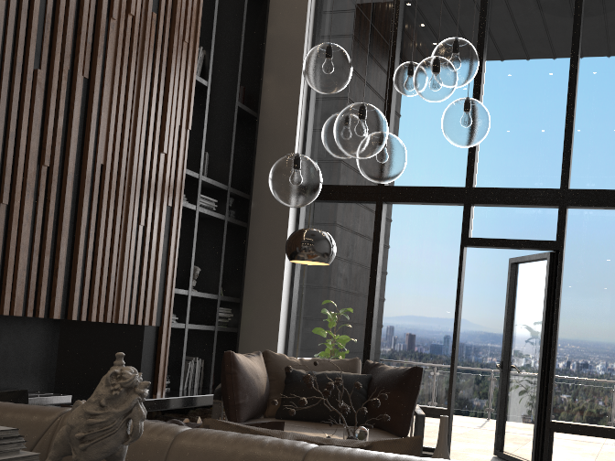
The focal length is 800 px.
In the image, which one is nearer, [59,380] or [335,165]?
[59,380]

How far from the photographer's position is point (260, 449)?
1.73 metres

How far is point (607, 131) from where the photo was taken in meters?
7.06

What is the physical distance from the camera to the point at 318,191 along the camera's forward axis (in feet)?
11.7

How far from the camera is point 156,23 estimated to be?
20.7 ft

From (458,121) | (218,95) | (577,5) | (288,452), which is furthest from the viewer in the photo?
(218,95)

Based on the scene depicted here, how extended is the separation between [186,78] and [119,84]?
0.87m

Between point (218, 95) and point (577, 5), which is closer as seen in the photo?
point (577, 5)

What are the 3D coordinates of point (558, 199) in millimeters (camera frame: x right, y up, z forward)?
(2224, 273, 7026)

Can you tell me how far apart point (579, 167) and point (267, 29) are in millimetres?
3370

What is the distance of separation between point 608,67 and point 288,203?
4.71 meters

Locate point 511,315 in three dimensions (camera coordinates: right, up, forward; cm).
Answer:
(201, -83, 775)

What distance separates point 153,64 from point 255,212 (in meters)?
2.15

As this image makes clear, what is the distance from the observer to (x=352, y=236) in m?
7.87

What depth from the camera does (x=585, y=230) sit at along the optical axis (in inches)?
275

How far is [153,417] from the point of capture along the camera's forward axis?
6944mm

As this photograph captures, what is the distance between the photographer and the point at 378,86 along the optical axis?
26.3 ft

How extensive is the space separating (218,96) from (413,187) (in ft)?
6.67

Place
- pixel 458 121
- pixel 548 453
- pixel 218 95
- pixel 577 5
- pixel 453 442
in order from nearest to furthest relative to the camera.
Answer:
pixel 458 121 < pixel 548 453 < pixel 577 5 < pixel 218 95 < pixel 453 442

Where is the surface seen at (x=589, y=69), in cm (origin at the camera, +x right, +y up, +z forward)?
(253, 144, 721)

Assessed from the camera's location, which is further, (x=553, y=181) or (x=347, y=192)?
(x=347, y=192)

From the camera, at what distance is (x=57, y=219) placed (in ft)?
17.5

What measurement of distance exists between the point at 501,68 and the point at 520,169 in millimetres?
984
